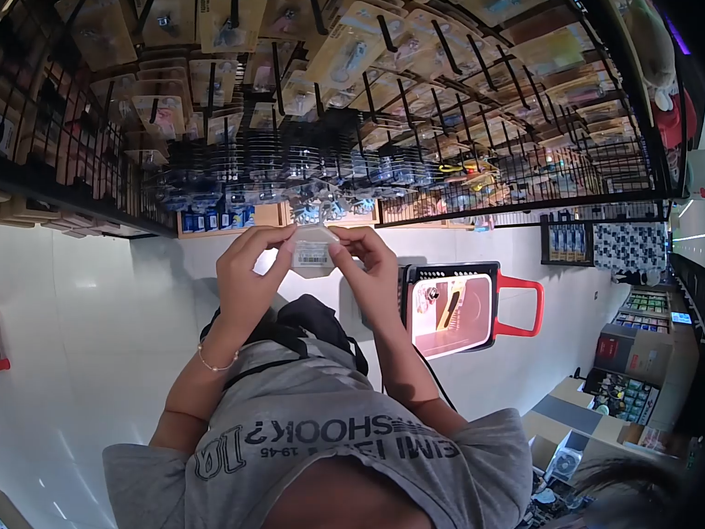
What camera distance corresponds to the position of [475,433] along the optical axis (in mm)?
243

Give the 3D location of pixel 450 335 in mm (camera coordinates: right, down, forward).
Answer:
(475, 330, 1263)

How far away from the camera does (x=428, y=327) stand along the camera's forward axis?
50.63 inches

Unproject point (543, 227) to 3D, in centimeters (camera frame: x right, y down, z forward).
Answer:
(187.0, -35.1, 226.8)

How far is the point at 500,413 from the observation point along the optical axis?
0.846ft

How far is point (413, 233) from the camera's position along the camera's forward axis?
1618 millimetres

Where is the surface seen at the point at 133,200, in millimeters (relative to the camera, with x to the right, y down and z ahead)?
(-491, -150, 489)

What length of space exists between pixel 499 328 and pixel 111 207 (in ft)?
4.566

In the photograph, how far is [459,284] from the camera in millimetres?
1224

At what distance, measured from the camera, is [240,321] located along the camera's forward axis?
0.908ft

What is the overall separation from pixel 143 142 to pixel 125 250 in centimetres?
88.6

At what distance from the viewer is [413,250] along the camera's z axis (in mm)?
1697

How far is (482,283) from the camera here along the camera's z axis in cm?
117.1

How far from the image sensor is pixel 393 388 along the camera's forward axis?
14.85 inches

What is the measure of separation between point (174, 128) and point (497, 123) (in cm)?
68.8

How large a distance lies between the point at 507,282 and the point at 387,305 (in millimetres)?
1017
